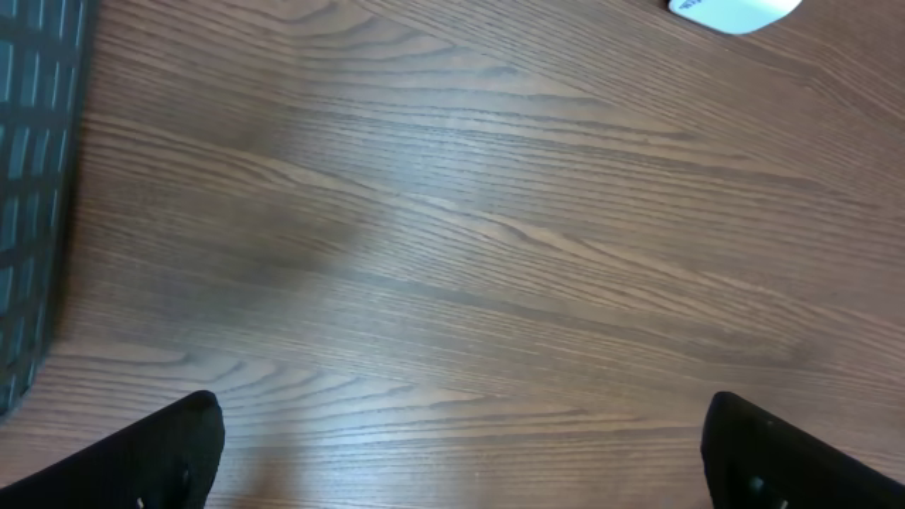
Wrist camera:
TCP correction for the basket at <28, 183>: left: 225 millimeters, then up: 1 millimeter
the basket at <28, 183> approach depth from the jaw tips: 162 millimeters
